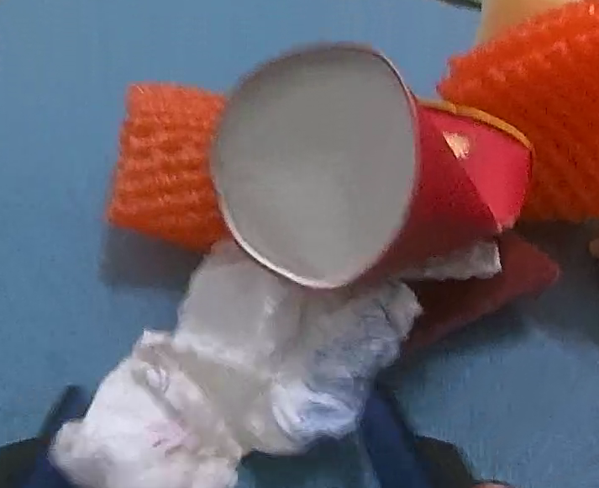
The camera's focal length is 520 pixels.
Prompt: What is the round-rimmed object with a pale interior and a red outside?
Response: It is a paper cup.

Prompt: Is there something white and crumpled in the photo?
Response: Yes, there is crumpled white material near the bottom.

Prompt: Say the depth of the red paper cup at (334, 164). Reply in plain English.
Response: The camera is 101 mm from the red paper cup at (334, 164).

Prompt: How far does the spot at (225, 383) lie from the point of view of this shot? Reply in plain English.
Response: About 110 mm from the camera.

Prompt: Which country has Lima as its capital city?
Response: Peru

Prompt: Tell me the distance from the viewpoint to the spot at (111, 114). Reply in plain English.
Response: About 224 mm from the camera.

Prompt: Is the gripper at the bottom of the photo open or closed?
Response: The gripper is open, with its two dark blue fingers apart.

